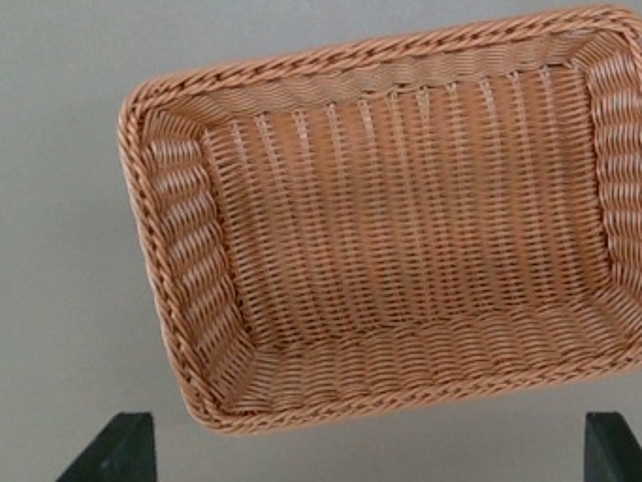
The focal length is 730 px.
Relative to the gripper, how far over to the left or right is the brown basket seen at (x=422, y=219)? Measure in cm. Tell me briefly.
It's 1.3 centimeters to the right.
How much does the wrist need to advance for the fingertips to be even with the brown basket? Measure in cm. Tell me briefly.
About 33.1 centimeters.
